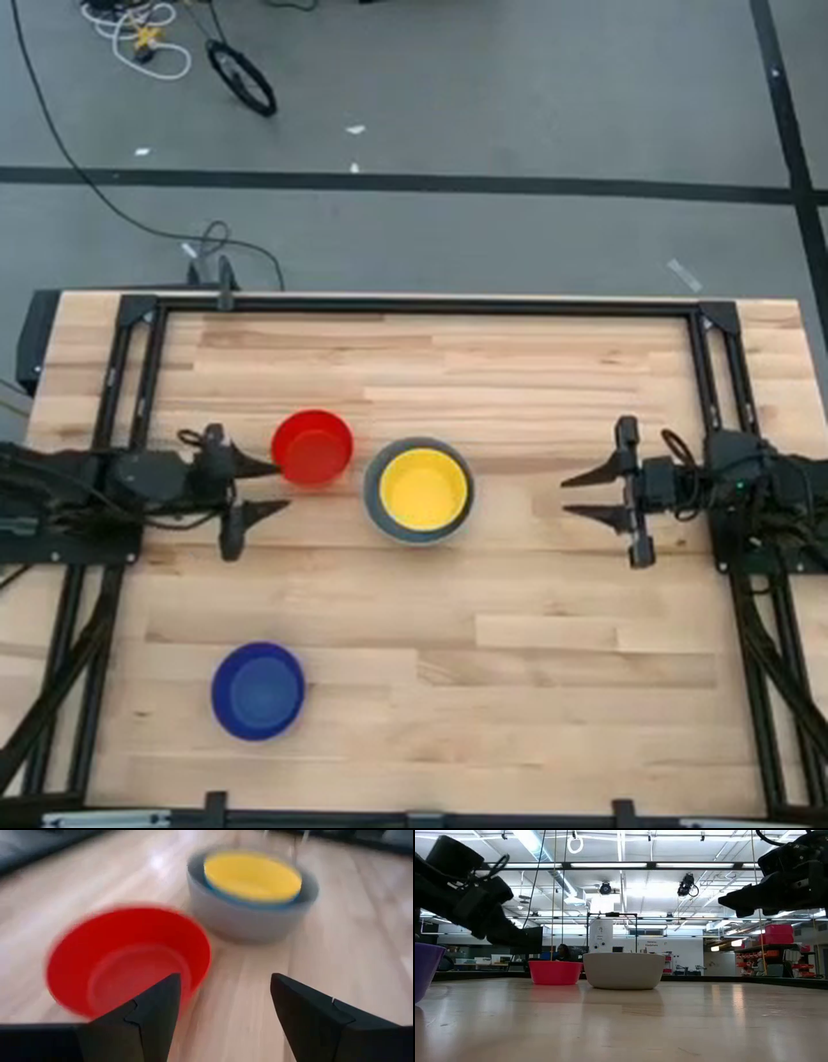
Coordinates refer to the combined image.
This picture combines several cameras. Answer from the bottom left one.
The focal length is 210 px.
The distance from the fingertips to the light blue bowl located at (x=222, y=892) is 14.0 centimetres.
